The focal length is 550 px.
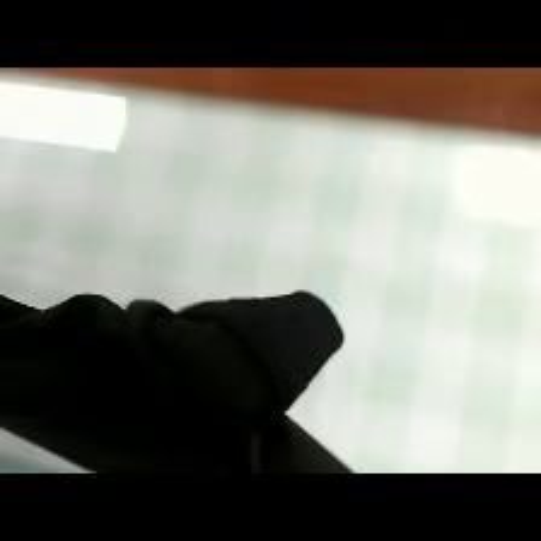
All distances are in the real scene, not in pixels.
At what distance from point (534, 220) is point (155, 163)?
37.2 centimetres

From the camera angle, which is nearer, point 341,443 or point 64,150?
point 341,443

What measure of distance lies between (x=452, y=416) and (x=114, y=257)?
0.344 m

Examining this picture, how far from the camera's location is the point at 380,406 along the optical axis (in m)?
0.472

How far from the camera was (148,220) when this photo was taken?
560mm

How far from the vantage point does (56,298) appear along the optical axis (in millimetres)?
546

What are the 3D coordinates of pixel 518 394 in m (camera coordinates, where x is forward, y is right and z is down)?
(0.458, 0.234, 0.077)

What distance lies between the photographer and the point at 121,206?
57.1 cm

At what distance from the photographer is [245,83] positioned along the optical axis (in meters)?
0.603

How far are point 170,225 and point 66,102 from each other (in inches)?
8.20

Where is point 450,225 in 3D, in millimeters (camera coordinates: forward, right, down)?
(516, 200, -70)

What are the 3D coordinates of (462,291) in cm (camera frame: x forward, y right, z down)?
(49.2, 20.2, -0.9)

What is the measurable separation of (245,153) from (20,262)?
10.08 inches

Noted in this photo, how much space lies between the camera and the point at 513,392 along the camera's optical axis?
1.508 ft

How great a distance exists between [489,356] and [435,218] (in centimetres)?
13.6

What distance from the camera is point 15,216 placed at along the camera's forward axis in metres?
0.584

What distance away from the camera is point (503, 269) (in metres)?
0.494

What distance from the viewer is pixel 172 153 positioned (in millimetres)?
586

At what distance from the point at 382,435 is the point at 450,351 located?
0.094 m

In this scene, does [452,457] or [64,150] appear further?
[64,150]
